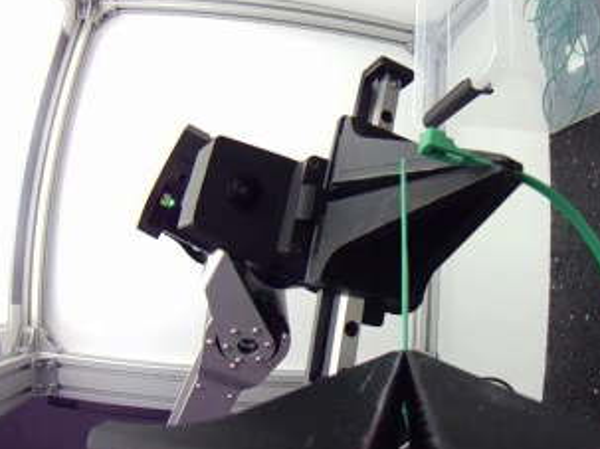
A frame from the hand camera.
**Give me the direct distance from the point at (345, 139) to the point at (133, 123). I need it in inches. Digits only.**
29.2

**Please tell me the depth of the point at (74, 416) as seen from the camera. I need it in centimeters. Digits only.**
159.2

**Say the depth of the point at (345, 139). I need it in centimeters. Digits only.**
18.2

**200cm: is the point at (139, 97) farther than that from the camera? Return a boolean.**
False

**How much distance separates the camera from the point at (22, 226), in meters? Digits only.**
0.727

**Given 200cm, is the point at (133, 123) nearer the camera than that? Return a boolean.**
True

